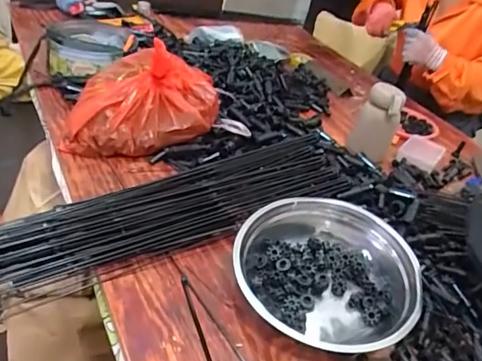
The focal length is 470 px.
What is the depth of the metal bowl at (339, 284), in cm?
58.1
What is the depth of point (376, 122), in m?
0.867
